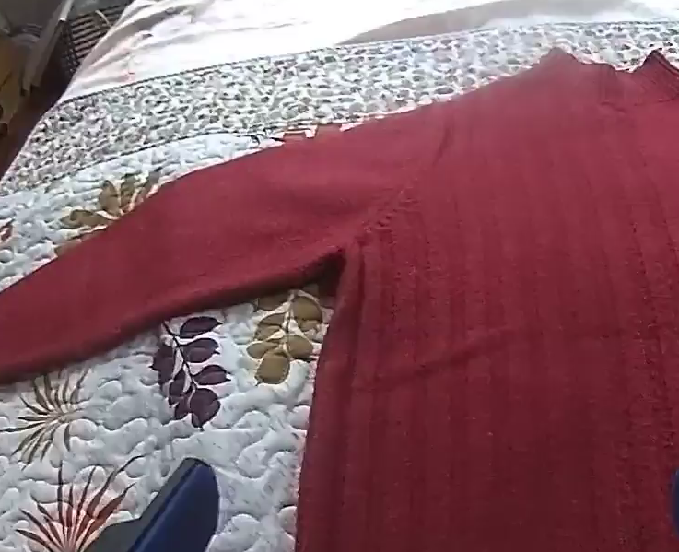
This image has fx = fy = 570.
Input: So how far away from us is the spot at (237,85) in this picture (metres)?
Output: 0.617 m
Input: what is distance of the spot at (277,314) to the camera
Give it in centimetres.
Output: 38.6 cm
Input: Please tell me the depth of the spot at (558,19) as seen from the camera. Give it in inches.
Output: 22.7 in
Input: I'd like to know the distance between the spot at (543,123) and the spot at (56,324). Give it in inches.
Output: 17.6 in
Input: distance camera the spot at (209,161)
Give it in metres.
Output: 0.518 m
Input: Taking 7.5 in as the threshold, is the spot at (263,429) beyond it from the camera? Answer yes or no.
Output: yes
